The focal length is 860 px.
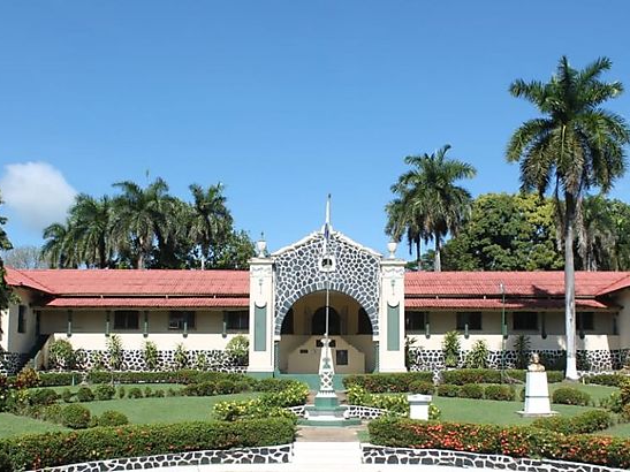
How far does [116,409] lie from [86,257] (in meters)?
34.2

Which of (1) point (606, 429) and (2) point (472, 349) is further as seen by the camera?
(2) point (472, 349)

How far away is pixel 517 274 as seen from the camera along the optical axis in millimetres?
43154

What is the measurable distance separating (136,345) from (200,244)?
21.8 m

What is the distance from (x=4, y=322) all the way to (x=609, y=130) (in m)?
26.4

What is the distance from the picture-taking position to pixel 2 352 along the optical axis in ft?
101

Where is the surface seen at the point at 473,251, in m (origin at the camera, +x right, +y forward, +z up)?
(11.35, 61.34, -1.11)

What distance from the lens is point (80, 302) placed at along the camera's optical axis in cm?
3929

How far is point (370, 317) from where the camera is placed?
37555 mm

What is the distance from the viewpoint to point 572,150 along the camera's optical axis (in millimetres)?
34747

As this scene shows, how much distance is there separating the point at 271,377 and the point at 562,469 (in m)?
20.5

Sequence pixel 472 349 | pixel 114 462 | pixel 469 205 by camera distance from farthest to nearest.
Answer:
pixel 469 205 → pixel 472 349 → pixel 114 462

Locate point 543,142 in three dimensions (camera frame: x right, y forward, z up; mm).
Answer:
(9510, 35812, 3914)

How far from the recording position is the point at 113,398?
2833 centimetres

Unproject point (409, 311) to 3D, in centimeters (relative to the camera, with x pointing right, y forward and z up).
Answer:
(432, 3930, -345)

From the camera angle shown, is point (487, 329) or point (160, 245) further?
point (160, 245)

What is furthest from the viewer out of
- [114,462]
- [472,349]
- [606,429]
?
[472,349]

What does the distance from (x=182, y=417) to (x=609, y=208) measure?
154 feet

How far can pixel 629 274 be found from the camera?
134ft

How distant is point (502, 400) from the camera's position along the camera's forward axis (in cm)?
2860

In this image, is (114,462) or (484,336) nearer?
(114,462)

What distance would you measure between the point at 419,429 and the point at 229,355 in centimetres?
2083

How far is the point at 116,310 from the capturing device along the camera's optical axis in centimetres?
3959
